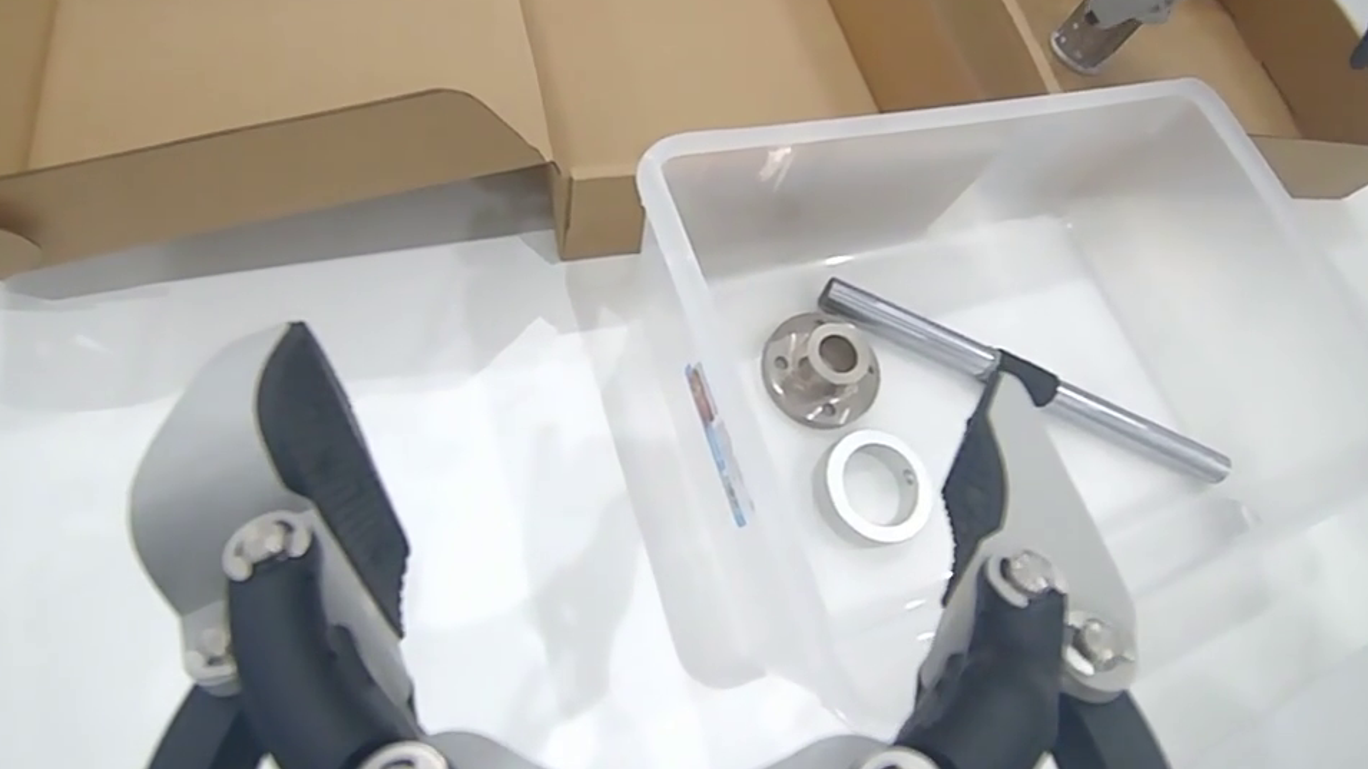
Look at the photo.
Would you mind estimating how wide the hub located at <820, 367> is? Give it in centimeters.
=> 5.6 cm or so.
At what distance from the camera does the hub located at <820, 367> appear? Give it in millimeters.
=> It's about 304 mm away.
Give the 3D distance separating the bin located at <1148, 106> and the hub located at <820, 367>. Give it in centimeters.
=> Somewhere around 20.6 cm.
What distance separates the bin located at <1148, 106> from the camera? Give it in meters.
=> Depth: 0.317 m.
